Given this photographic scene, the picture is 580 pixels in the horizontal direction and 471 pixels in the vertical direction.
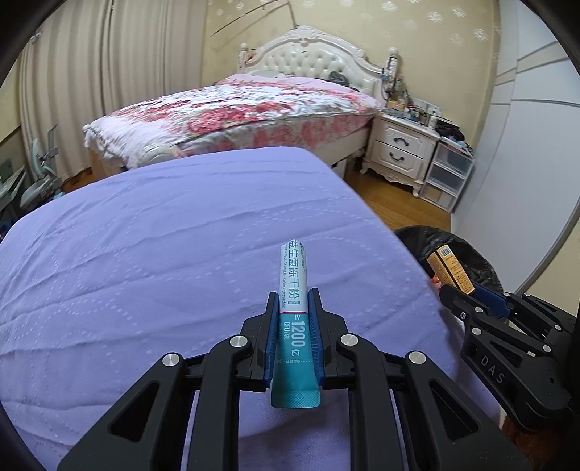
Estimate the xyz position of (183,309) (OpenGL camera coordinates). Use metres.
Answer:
(-0.082, -0.050, -0.148)

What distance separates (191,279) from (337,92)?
5.115 feet

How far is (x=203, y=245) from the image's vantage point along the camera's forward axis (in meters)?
0.197

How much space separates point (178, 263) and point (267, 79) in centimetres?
215.9

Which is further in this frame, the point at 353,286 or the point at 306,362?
the point at 353,286

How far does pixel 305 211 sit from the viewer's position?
243 millimetres

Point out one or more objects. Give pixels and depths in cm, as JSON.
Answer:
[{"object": "white nightstand", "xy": [402, 149], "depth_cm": 144.6}, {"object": "floral bed", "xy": [232, 109], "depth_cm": 63.5}, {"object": "purple table cover", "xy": [163, 261], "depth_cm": 17.9}]

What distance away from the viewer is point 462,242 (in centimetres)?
34.9

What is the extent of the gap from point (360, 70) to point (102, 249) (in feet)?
7.355

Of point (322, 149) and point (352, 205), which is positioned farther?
point (322, 149)

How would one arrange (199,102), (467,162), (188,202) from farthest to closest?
(467,162) → (199,102) → (188,202)

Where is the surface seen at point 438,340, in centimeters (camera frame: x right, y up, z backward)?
(11.7, -7.8, -13.9)

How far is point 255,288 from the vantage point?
169 millimetres

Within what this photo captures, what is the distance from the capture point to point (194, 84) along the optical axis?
222.4 cm

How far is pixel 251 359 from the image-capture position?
7.1cm

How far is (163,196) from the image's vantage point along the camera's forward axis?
0.827 feet

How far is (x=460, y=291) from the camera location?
0.429 feet

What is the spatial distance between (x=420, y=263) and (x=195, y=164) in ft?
1.410
